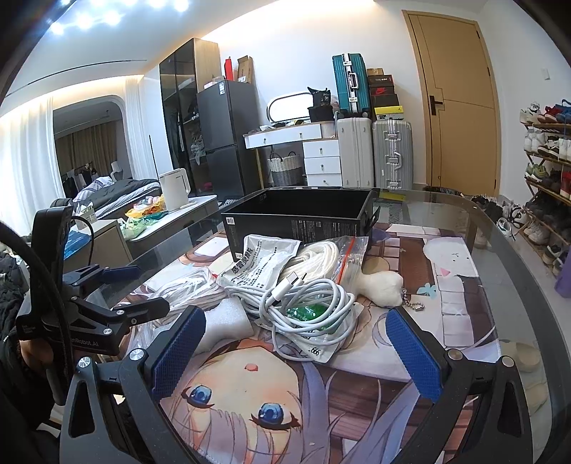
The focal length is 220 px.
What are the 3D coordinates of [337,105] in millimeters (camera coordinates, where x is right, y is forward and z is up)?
(384, 1705, 1316)

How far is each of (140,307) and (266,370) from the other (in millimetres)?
117

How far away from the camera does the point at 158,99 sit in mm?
2193

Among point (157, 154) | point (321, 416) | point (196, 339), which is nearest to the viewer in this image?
point (196, 339)

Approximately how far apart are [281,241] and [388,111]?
190.5 centimetres

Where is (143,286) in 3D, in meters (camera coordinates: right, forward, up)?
(-0.231, 0.269, -0.058)

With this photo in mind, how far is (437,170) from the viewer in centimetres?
185.3

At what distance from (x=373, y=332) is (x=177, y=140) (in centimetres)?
332.9

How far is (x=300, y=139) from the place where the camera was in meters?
1.865

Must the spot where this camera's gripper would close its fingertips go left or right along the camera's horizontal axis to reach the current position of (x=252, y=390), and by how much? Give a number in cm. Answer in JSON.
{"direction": "left", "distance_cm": 3.3}

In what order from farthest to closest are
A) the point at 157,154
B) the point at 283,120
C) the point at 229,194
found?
the point at 157,154
the point at 229,194
the point at 283,120

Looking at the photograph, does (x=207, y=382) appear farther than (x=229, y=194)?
No

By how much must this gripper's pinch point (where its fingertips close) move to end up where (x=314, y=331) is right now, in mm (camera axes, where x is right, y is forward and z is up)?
(11, 6, -18)

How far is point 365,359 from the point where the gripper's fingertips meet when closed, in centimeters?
7.5

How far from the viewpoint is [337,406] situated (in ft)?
0.385

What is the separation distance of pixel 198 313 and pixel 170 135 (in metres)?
3.414

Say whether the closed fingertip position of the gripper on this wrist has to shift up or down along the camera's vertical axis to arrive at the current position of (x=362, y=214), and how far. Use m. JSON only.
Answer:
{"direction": "up", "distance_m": 0.070}

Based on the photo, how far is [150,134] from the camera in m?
2.566

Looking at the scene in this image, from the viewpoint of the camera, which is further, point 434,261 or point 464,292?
point 434,261

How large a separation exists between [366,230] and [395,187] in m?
1.735

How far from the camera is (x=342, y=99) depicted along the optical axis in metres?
1.567

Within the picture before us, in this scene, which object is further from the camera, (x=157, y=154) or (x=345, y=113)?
(x=157, y=154)

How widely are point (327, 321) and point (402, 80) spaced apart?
2.451m

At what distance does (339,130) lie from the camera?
1.687 m

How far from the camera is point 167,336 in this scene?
0.073m

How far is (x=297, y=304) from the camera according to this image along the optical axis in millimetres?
163

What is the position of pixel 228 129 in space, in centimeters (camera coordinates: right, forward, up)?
(-73.2, 204.3, 128.1)
